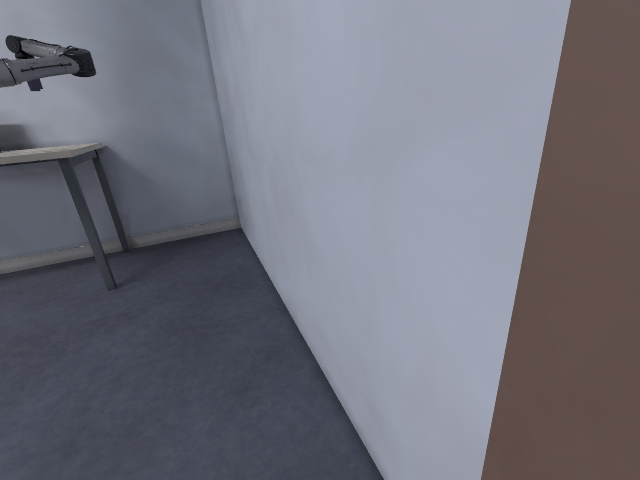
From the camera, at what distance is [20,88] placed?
72.28 inches

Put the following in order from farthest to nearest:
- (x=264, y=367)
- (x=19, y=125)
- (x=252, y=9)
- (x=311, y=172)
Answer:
1. (x=19, y=125)
2. (x=264, y=367)
3. (x=252, y=9)
4. (x=311, y=172)

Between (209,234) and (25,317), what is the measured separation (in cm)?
118.4

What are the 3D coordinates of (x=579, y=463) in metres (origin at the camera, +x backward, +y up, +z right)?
(-0.291, -0.207, 0.240)

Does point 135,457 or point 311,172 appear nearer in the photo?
point 311,172

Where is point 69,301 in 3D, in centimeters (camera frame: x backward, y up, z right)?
(-168.0, -32.8, -133.8)

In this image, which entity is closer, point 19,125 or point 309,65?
point 309,65

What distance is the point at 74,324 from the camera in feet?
4.847

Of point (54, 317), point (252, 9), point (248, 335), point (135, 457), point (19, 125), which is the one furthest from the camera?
point (19, 125)

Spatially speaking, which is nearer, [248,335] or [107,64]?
[248,335]

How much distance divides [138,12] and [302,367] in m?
2.270

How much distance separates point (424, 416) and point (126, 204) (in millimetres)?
2371

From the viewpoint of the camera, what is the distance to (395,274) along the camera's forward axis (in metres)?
0.520

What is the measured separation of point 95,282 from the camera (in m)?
1.866

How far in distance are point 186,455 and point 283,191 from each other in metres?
0.823

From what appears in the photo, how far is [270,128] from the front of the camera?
3.509 feet

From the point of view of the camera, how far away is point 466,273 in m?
0.373

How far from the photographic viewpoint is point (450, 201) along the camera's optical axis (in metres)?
0.372

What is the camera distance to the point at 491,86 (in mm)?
294

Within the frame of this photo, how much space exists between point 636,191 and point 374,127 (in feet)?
1.100

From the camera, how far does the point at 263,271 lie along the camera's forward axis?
1837 mm

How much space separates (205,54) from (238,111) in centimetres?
89.5

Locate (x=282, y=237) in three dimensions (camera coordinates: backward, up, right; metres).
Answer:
(-1.249, 0.010, -0.149)
